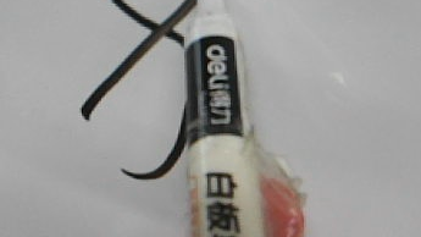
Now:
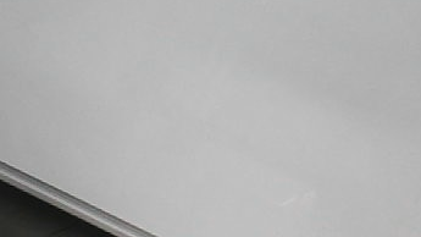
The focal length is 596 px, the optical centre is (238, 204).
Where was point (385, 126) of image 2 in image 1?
out of view
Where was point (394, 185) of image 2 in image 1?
out of view
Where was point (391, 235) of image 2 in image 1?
out of view
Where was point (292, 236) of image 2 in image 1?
out of view
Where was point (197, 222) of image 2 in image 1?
out of view
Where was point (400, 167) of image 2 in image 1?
out of view
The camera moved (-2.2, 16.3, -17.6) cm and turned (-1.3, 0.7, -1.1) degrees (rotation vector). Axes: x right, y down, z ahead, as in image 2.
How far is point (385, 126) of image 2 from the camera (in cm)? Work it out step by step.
Match in image 1: out of view, so can't triangulate
Estimated depth ~ 39.5 cm
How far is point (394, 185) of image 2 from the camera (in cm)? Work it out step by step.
Match in image 1: out of view, so can't triangulate
Estimated depth ~ 41.3 cm
